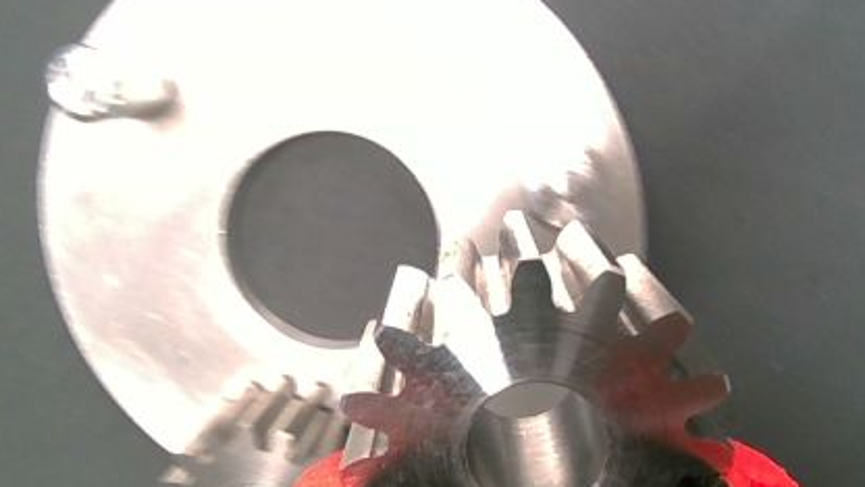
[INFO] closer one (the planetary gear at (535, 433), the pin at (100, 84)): The planetary gear
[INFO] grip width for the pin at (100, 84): 1.2cm
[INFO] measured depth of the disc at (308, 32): 16.5cm
